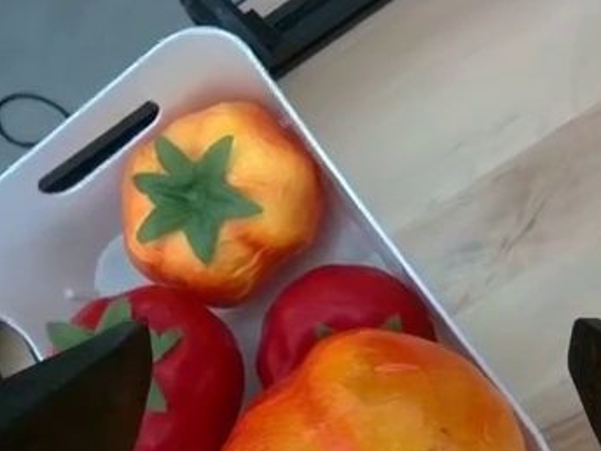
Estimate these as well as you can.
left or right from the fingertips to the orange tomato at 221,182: left
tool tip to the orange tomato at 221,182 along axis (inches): 3.8
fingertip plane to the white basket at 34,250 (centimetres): 12.3
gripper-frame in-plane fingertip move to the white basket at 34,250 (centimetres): 12.5 to the left, 2.5 down
